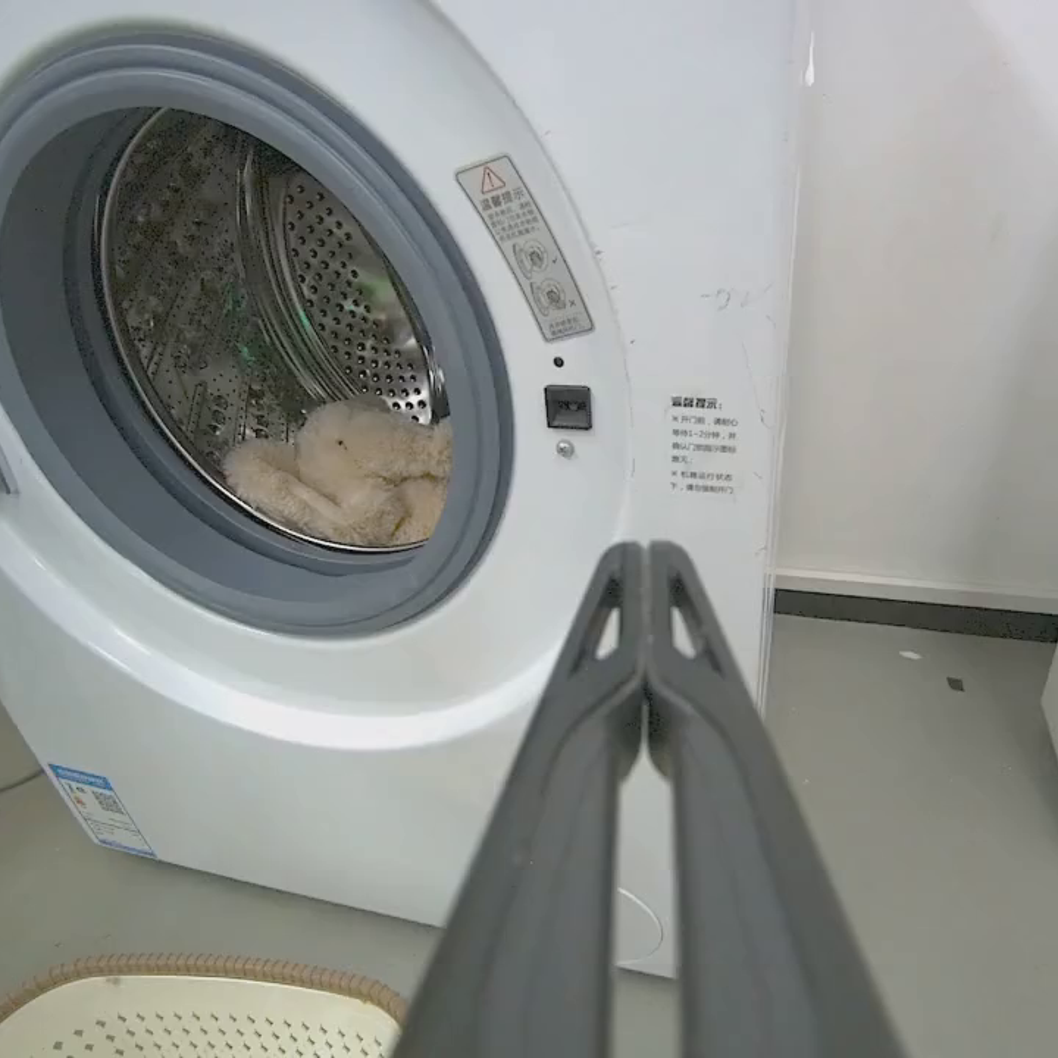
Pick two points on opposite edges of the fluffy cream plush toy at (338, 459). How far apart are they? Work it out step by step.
Real size ≈ 11.8 cm
Opposite edges: (324, 538), (349, 402)
Apparent size = √((349 − 324)² + (538 − 402)²) = 138 px
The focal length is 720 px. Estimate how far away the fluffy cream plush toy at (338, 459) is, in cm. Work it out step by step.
Distance = focal length × real size / apparent size = 720 × 11.8 / 138 = 61.6 cm
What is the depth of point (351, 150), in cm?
32.0
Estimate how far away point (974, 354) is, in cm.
78.0
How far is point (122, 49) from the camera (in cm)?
32.1
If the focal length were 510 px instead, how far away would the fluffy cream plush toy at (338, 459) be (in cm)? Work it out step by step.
Distance = focal length × real size / apparent size = 510 × 11.8 / 138 = 43.6 cm
